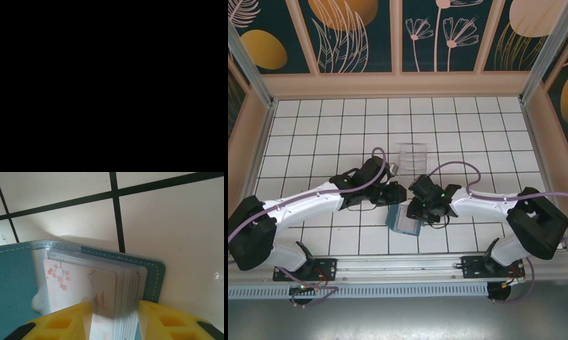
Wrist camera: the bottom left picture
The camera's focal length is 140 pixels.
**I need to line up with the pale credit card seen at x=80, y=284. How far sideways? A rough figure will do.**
0.02 m left, approximately.

